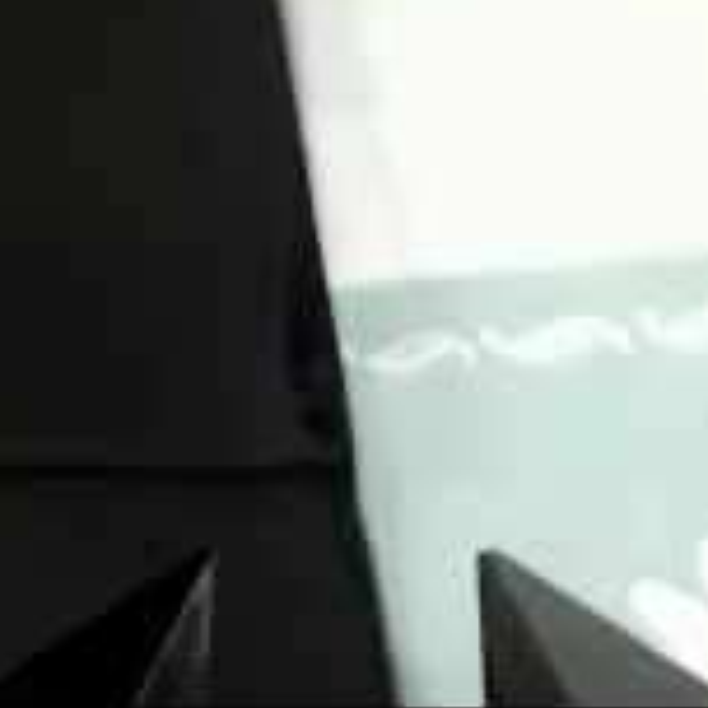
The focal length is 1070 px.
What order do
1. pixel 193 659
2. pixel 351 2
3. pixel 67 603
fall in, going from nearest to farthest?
pixel 193 659 < pixel 351 2 < pixel 67 603

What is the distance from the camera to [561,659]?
147 mm

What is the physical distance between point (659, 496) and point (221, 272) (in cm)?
12.8

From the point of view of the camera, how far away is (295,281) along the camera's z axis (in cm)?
27.5

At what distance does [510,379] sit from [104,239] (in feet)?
0.371

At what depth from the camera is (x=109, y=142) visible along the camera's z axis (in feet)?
0.888

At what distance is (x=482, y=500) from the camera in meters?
0.291

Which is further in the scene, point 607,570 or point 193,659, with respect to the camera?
point 607,570

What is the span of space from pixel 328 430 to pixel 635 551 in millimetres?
89

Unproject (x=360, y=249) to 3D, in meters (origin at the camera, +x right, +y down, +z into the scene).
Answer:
(0.002, -0.026, 0.266)

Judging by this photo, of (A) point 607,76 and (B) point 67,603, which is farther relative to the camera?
(B) point 67,603

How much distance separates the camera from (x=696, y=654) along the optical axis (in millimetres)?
295

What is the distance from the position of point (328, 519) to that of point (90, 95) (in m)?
0.133

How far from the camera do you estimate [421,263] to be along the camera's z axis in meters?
0.264

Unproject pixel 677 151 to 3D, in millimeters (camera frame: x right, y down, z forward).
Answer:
(71, -44, 235)

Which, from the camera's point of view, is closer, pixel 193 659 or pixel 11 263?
pixel 193 659

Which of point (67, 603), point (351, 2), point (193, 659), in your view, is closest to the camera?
point (193, 659)

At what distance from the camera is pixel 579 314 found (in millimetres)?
259

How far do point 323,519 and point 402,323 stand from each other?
70 mm

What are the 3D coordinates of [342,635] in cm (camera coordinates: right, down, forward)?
(-0.4, 8.6, 32.5)

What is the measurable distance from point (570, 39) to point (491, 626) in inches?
4.95

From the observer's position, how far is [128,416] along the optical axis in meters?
0.308

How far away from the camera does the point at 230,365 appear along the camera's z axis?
292 millimetres
